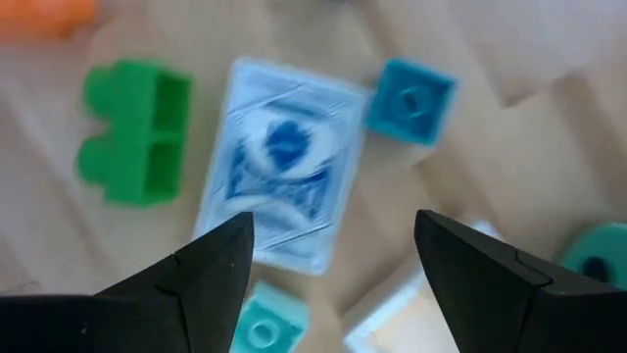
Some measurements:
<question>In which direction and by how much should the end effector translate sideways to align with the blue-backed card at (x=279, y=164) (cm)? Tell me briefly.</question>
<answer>Estimate: 2.6 cm to the left.</answer>
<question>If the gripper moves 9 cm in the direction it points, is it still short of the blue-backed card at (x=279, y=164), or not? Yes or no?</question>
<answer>no</answer>
